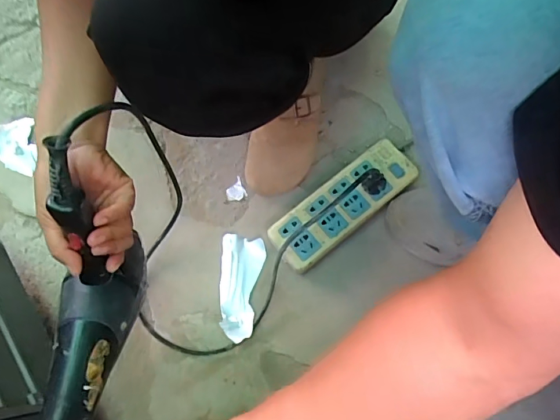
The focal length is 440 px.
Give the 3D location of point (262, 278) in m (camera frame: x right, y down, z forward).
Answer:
(-0.024, 0.097, 0.623)

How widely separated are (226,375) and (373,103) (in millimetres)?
461

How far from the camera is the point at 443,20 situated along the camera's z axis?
0.229 meters

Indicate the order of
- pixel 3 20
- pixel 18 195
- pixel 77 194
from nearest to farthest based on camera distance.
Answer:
pixel 77 194
pixel 18 195
pixel 3 20

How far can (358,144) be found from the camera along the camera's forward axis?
678mm

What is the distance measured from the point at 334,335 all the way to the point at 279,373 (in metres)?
0.093

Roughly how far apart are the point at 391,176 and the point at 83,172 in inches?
15.81

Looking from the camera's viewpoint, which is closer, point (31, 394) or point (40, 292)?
point (31, 394)

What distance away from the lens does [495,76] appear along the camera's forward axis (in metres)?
0.221

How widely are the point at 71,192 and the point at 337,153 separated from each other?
414 millimetres

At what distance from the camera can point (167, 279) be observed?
634 millimetres

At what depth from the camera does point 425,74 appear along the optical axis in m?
0.246

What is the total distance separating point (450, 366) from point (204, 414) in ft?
1.321

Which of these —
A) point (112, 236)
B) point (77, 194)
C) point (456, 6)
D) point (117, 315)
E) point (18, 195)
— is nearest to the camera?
point (456, 6)

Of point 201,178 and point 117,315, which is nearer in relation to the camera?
point 117,315

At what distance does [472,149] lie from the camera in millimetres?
263

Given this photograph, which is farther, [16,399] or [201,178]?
[201,178]

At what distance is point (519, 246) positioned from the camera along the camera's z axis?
233 millimetres

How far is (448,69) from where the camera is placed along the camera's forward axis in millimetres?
230

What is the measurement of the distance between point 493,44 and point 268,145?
0.413 meters

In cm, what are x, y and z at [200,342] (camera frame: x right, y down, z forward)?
(-11.1, 18.4, 60.9)

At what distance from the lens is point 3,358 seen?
0.448 meters

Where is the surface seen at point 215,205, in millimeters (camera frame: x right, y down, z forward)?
(-97, -7, 661)
